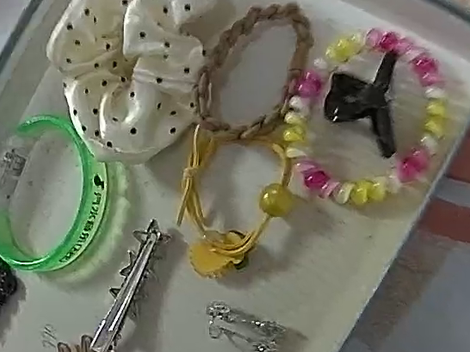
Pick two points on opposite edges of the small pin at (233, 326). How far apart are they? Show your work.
Real span ≈ 3.3 cm
Edges: (207, 316), (280, 344)
Span in the image = √((280 - 207)² + (344 - 316)²) = 78 px
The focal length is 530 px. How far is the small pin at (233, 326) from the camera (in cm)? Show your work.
Distance = focal length × real span / span in the image = 530 × 3.3 / 78 = 22.4 cm
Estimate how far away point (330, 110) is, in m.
0.20
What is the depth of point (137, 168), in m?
0.23
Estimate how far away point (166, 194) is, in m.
0.23
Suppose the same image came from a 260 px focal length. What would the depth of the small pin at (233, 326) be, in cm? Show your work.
Distance = focal length × real span / span in the image = 260 × 3.3 / 78 = 11.0 cm
